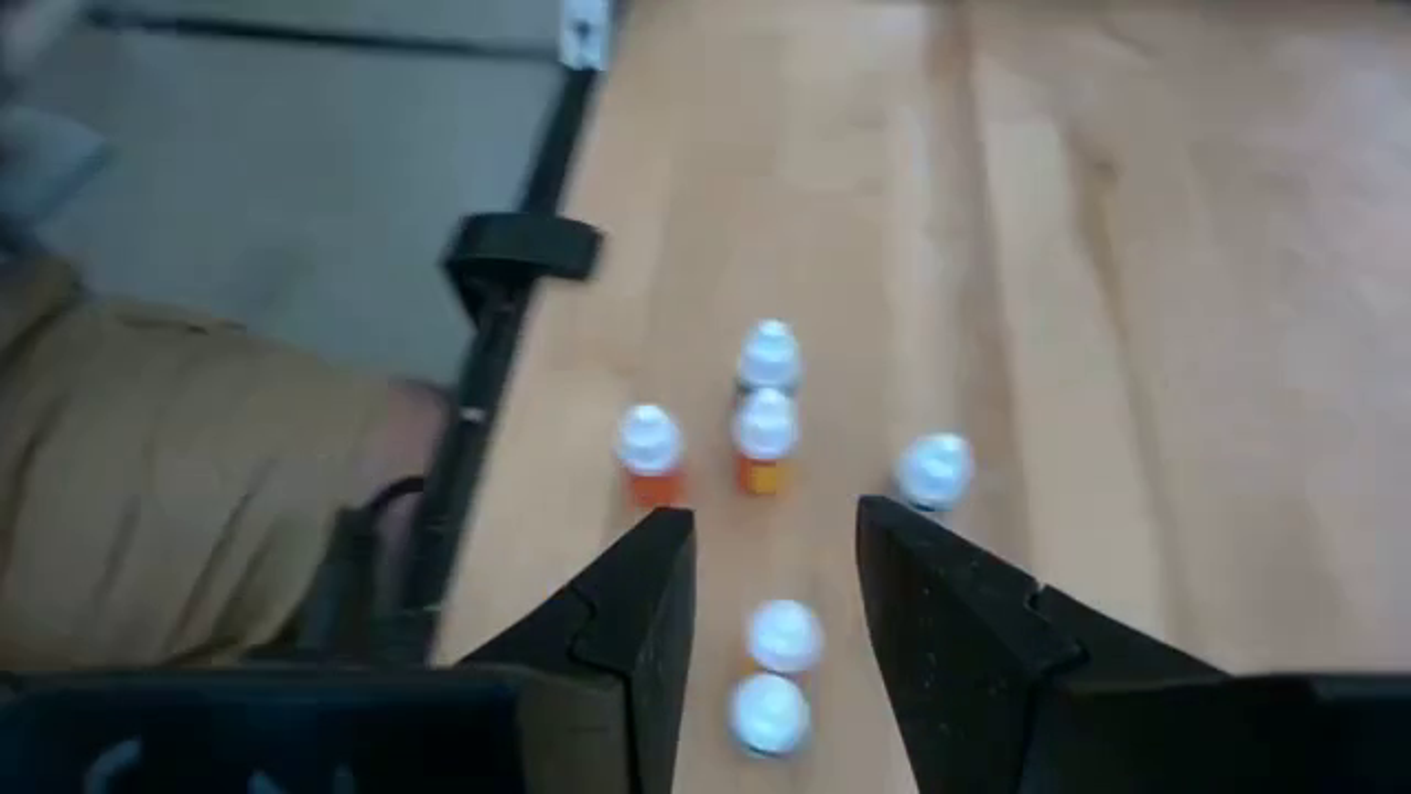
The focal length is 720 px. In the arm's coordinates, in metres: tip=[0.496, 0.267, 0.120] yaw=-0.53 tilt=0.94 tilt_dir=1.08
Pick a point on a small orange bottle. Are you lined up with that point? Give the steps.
Small orange bottle: pixel (649, 433)
Going straight down, the gripper lands at: (765, 650)
Offset right in the picture: about -0.032 m
Offset up in the picture: about 0.059 m
Picture right, in the arm's axes = (cos(yaw), sin(yaw)) = (cos(-0.53), sin(-0.53)) = (0.863, -0.506)
Picture up, in the arm's axes = (-sin(yaw), cos(yaw)) = (0.506, 0.863)
Move = offset right * picture right + offset up * picture up = -0.032 * (0.863, -0.506) + 0.059 * (0.506, 0.863) = (0.002, 0.067) m
New position = tip + move = (0.496, 0.267) + (0.002, 0.067) = (0.498, 0.334) m
Length of the move = sqrt(0.002^2 + 0.067^2) = 0.067 m
Lined up (within 0.02 m)? 0.067 >= 0.02, so no
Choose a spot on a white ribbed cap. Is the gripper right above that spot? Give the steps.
White ribbed cap: pixel (766, 704)
Going straight down, the gripper lands at: (765, 650)
Offset right in the picture: about -0.001 m
Offset up in the picture: about -0.012 m
Picture right, in the arm's axes = (cos(yaw), sin(yaw)) = (cos(-0.53), sin(-0.53)) = (0.863, -0.506)
Picture up, in the arm's axes = (-sin(yaw), cos(yaw)) = (0.506, 0.863)
Move = offset right * picture right + offset up * picture up = -0.001 * (0.863, -0.506) + (-0.012) * (0.506, 0.863) = (-0.007, -0.010) m
New position = tip + move = (0.496, 0.267) + (-0.007, -0.010) = (0.489, 0.257) m
Length of the move = sqrt((-0.007)^2 + (-0.010)^2) = 0.012 m
Lined up (within 0.02 m)? 0.012 < 0.02, so yes
